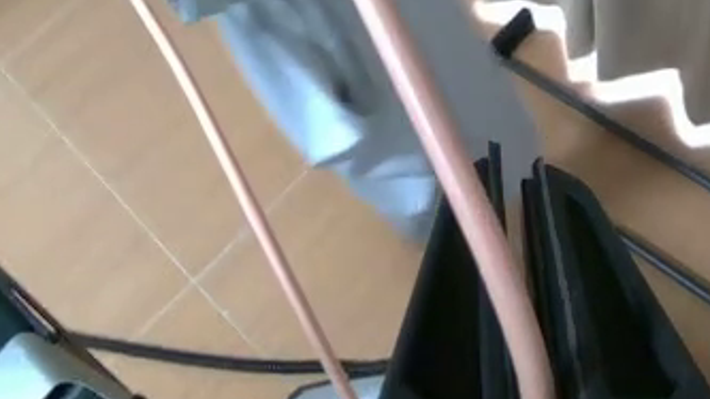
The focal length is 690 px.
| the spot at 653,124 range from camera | 1.12 m |
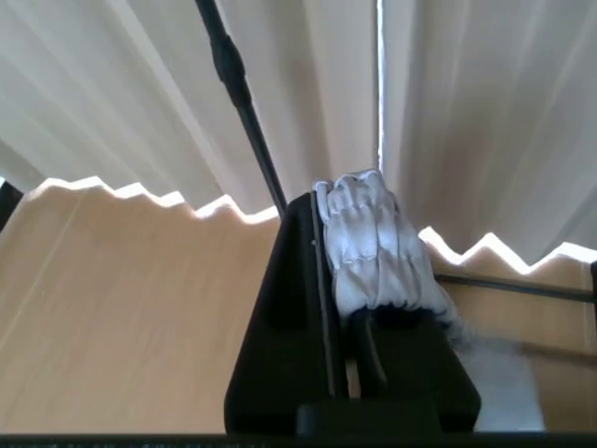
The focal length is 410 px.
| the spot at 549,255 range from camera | 1.13 m |
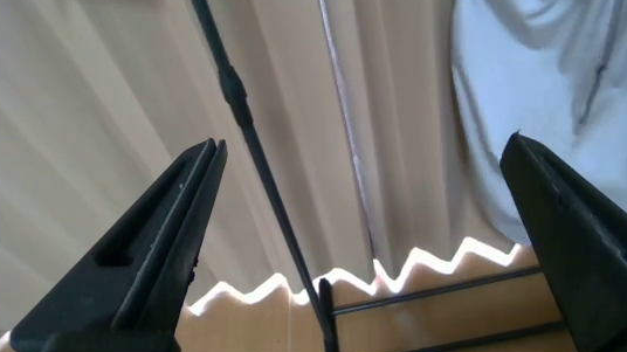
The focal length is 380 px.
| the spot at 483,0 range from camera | 0.66 m |
